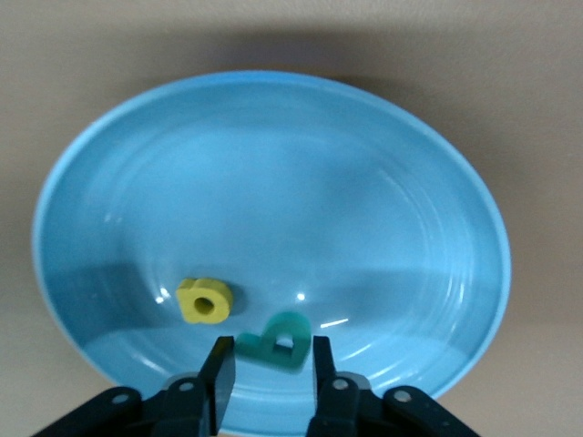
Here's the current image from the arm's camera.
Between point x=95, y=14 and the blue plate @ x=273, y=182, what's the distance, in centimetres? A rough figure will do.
8 cm
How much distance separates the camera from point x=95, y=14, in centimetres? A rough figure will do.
12 cm
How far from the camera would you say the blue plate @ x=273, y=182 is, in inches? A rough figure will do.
6 in
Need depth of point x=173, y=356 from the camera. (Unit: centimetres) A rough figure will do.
19 cm
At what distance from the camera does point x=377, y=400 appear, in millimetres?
115 mm
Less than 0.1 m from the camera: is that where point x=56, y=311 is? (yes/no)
no
